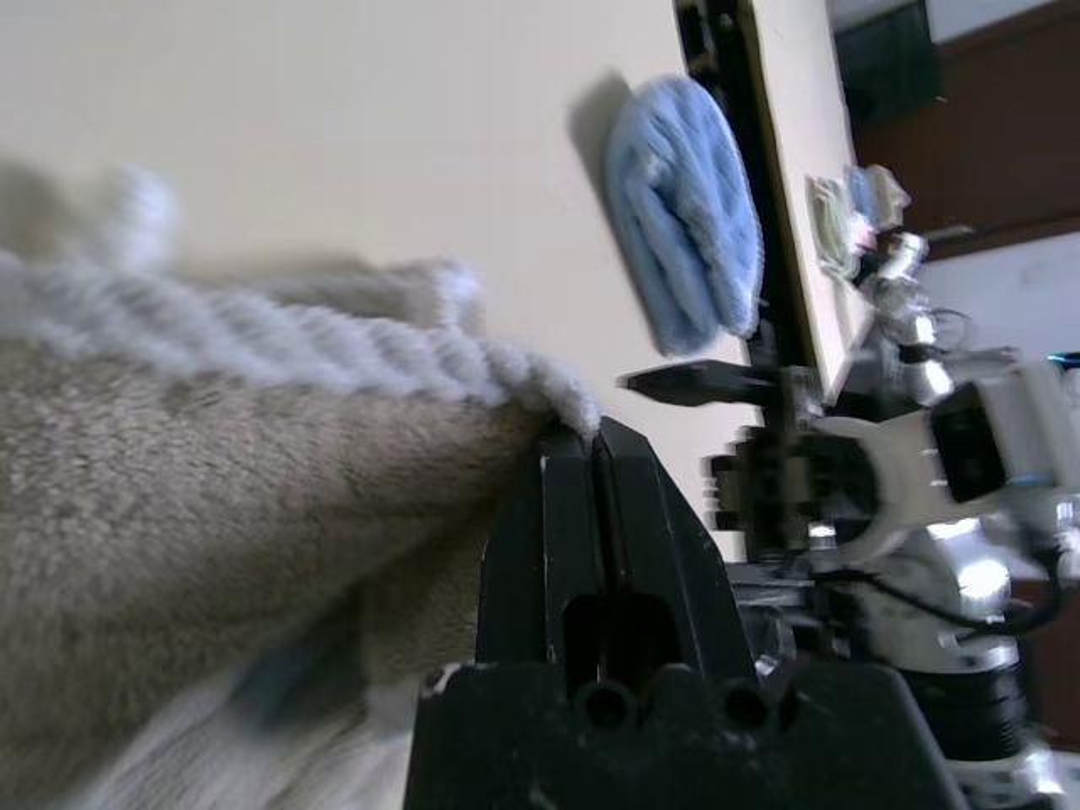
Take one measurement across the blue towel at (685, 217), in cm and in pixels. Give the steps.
True span ≈ 14.9 cm
Opposite edges: (645, 88), (720, 328)
Apparent span = √((720 - 645)² + (328 - 88)²) = 251 px
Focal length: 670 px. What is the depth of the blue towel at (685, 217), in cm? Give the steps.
Distance = focal length × true span / apparent span = 670 × 14.9 / 251 = 39.8 cm
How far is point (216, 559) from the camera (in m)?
0.12
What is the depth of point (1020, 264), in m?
2.35
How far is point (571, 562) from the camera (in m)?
0.09
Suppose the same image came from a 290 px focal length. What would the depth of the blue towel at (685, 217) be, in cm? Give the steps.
Distance = focal length × true span / apparent span = 290 × 14.9 / 251 = 17.2 cm
